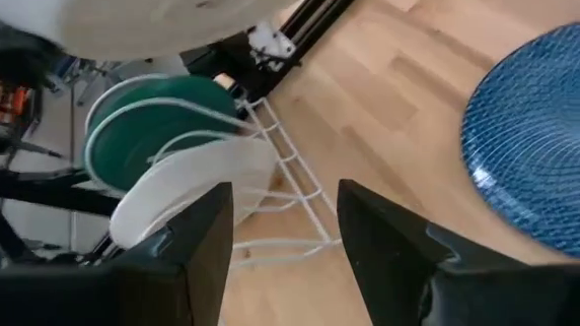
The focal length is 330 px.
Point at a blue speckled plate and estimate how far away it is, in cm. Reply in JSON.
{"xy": [522, 114], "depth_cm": 31.0}
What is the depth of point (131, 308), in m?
0.04
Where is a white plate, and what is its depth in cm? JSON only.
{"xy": [236, 161], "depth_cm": 37.3}
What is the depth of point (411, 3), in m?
0.45
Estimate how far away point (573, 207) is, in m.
0.26
